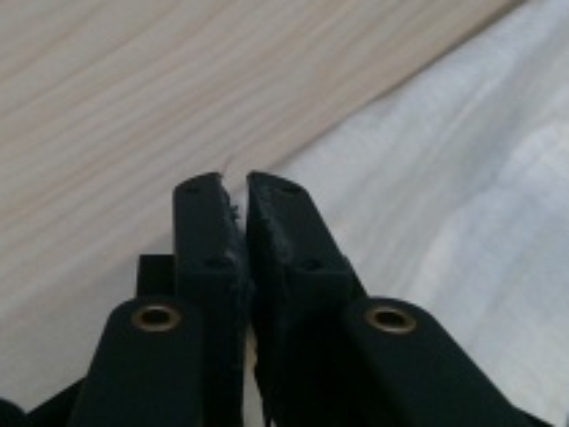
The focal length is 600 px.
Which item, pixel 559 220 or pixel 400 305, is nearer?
pixel 400 305

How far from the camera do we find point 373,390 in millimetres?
68

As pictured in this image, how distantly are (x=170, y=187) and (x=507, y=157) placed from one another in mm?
116

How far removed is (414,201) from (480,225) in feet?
0.07

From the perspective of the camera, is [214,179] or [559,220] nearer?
[214,179]

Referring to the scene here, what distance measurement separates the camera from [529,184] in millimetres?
212

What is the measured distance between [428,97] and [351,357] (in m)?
0.16

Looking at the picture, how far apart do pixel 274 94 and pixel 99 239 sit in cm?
8.3

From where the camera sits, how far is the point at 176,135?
0.20 meters

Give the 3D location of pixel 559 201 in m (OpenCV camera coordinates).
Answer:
(0.088, -0.004, 0.212)

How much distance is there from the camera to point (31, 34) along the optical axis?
20.8 cm

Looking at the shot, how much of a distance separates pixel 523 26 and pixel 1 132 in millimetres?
200

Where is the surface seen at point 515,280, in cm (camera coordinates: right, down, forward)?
(6.8, 2.0, 19.2)

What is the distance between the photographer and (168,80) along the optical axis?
0.21m

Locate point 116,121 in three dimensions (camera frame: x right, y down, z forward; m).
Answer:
(-0.057, -0.031, 0.195)

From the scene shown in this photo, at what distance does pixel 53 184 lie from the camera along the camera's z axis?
7.01 inches

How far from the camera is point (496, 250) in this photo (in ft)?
0.65

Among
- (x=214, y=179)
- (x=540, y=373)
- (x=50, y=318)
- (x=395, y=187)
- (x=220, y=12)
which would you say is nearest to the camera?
(x=214, y=179)

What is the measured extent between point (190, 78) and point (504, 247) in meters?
0.12

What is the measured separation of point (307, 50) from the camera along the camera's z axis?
0.23 m

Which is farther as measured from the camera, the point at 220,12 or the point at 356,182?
the point at 220,12

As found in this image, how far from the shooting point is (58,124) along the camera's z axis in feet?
0.62

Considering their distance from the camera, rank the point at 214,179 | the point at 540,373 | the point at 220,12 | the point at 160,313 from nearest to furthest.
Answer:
1. the point at 160,313
2. the point at 214,179
3. the point at 540,373
4. the point at 220,12
